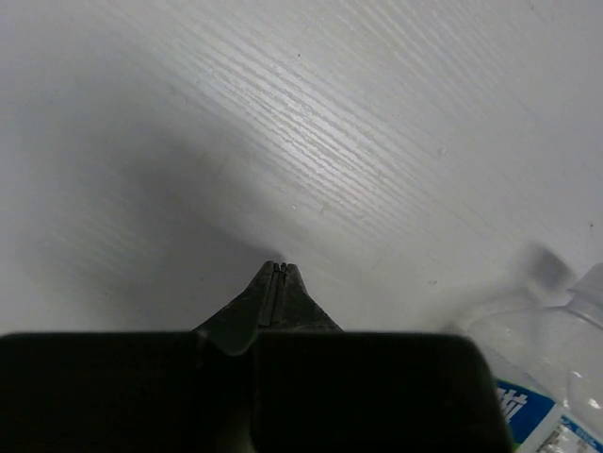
How far is the point at x=596, y=343 from where the picture was taken in millimetres? A rough figure will do. Use a full sentence. Answer: Relative to the camera, the point at x=596, y=343 sits at a depth of 185 millimetres.
Calculate the distance from the point at x=587, y=208 to the point at x=419, y=66. (Unit: millimetres) A rough figure will do. Use a full sentence. Answer: Going straight from the point at x=587, y=208 to the point at x=419, y=66 covers 111 millimetres.
Estimate the true distance between the point at x=596, y=343 and the point at x=479, y=33. (Unit: millimetres) A rough figure will do. Use a full sentence. Answer: Between the point at x=596, y=343 and the point at x=479, y=33, the distance is 162 millimetres.
